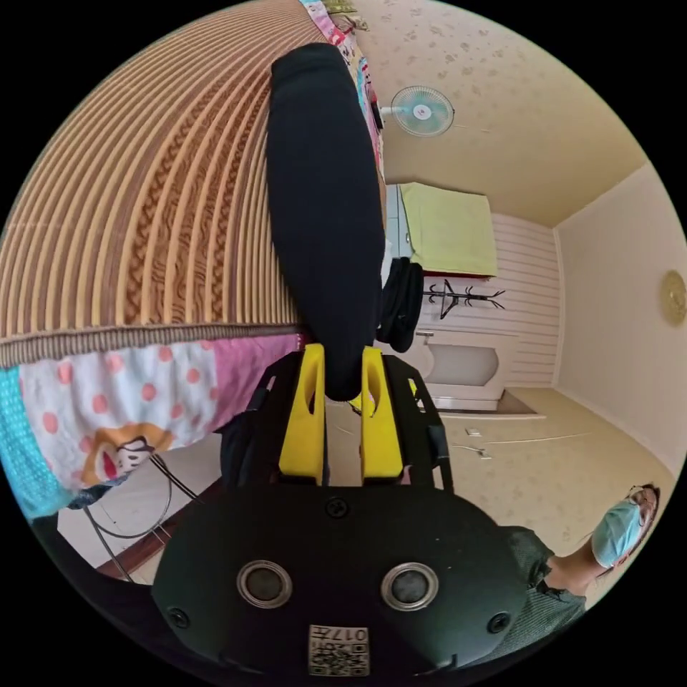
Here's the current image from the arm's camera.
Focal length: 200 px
Compare the surface at (430, 363) with the surface at (460, 270): which one is closer to the camera? Tell me briefly.
=> It looks like the surface at (460, 270) is nearer.
At what distance from the camera does the surface at (502, 375) appear? Tell me briefly.
=> 1.84 meters.
How far is the surface at (456, 386) from me, looking through this camera? Tell me briefly.
=> 1.96 meters from the camera.
